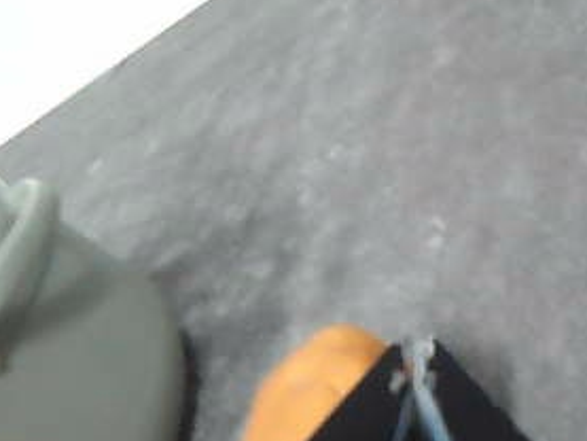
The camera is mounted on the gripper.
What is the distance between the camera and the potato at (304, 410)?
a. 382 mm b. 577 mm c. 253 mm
c
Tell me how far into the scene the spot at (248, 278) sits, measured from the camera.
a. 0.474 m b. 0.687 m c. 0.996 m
a
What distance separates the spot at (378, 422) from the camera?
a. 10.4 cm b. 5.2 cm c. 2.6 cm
a
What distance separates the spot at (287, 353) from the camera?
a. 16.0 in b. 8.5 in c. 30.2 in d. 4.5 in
a
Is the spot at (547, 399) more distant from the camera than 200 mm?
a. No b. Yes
b
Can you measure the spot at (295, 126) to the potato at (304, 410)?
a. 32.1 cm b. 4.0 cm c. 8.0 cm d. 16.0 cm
a
